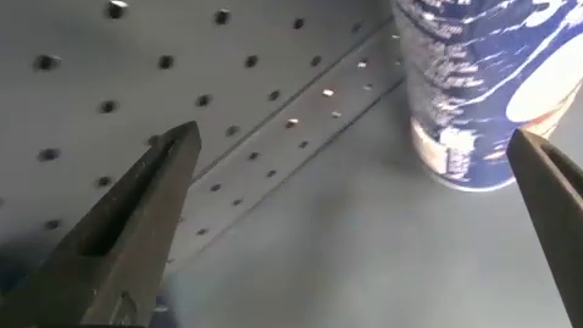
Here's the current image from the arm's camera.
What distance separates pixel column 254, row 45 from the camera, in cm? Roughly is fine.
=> 15cm
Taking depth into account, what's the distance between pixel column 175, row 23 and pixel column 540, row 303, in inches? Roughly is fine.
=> 8in
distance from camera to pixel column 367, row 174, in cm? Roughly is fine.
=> 22cm
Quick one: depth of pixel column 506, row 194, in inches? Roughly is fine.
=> 8in
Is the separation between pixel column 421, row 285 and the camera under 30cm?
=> Yep
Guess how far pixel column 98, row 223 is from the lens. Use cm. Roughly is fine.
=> 9cm
